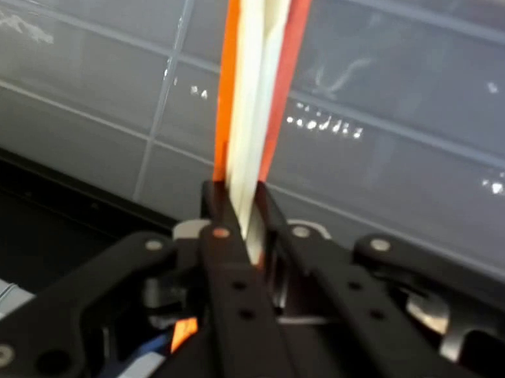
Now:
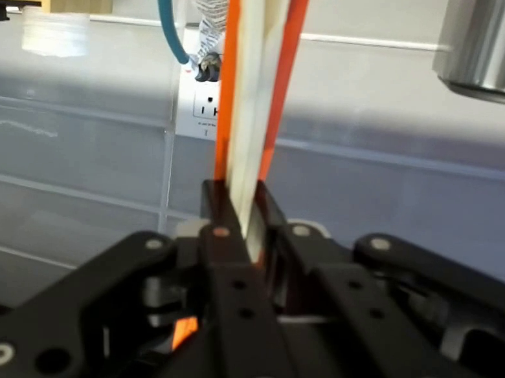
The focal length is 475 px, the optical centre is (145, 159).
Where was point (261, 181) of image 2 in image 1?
on the gripper
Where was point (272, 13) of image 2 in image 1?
moved
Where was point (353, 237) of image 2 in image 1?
[367, 102]
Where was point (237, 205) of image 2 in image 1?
on the gripper
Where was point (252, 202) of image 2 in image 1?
on the gripper
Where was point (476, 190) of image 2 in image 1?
out of view
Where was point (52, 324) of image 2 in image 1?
on the gripper
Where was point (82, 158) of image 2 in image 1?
out of view
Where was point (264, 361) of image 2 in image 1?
on the gripper
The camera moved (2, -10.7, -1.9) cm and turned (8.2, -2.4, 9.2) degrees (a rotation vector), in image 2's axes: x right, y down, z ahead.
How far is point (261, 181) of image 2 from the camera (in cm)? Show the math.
Match in image 1: it moves with the camera, so can't triangulate
Depth by eye ≈ 16.0 cm
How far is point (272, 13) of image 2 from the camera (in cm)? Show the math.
Match in image 1: it moved, so can't triangulate
Depth by eye ≈ 13.6 cm
